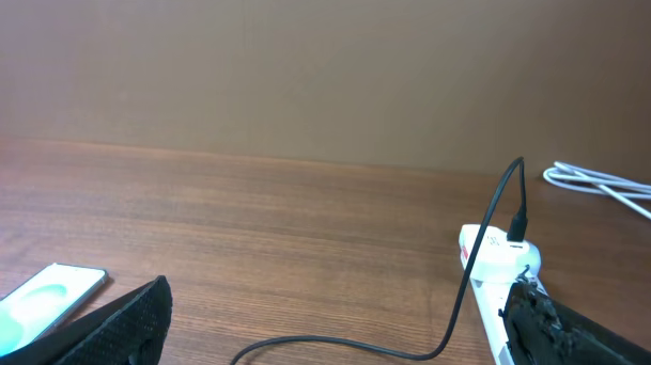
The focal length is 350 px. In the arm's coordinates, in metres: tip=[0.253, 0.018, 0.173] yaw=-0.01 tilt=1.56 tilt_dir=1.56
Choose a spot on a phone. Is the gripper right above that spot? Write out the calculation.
Phone: at (44, 301)
Going straight down, the gripper lands: below the image
Error right in the image: about -0.260 m
Error up in the image: about 0.157 m
Image right, in the arm's axes = (cos(yaw), sin(yaw)) = (cos(-0.01), sin(-0.01)) = (1.000, -0.010)
Image up, in the arm's axes = (-sin(yaw), cos(yaw)) = (0.010, 1.000)
Move = error right * image right + error up * image up = -0.260 * (1.000, -0.010) + 0.157 * (0.010, 1.000) = (-0.258, 0.160) m
Goal = tip + move = (0.253, 0.018) + (-0.258, 0.160) = (-0.005, 0.178) m
Length of the move = sqrt((-0.258)^2 + 0.160^2) = 0.304 m
Lined up (within 0.02 m)? 0.304 >= 0.02, so no
